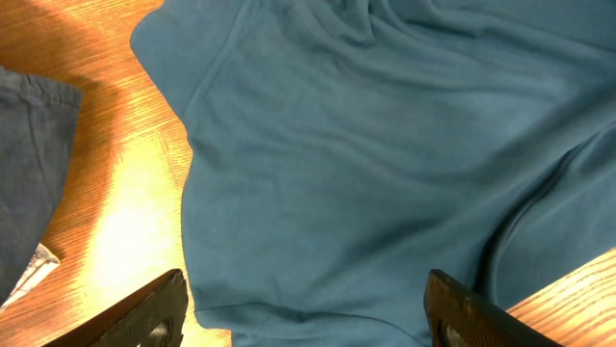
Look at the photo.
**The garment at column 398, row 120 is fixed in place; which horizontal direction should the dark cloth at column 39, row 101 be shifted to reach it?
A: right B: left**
A

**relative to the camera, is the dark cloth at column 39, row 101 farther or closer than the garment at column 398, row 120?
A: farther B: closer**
B

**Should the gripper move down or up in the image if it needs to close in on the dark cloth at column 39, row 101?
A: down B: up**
B

